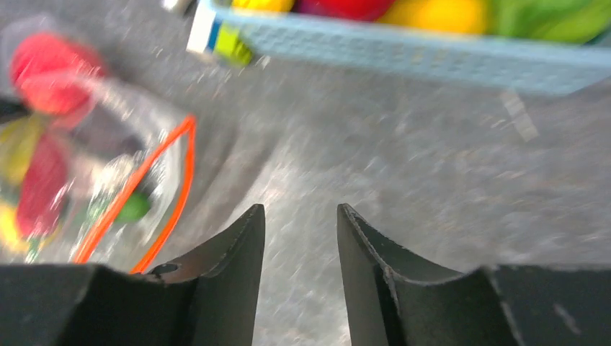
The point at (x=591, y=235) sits 0.234 m from the camera.
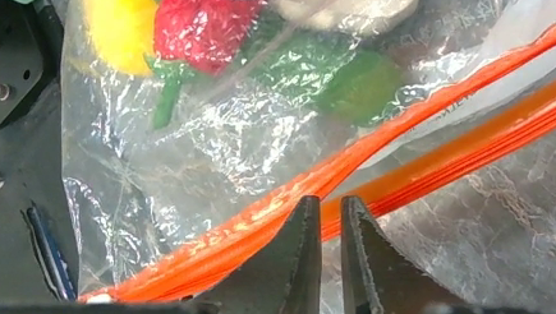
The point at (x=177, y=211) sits 0.253 m from the camera.
